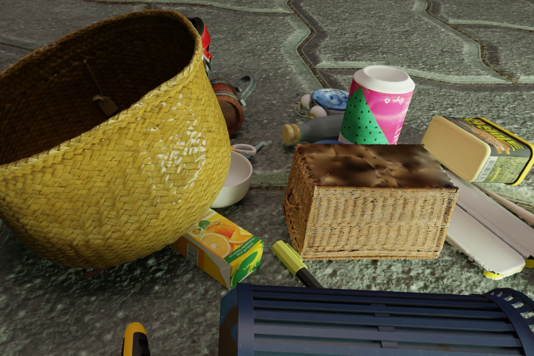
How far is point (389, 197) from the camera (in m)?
0.536
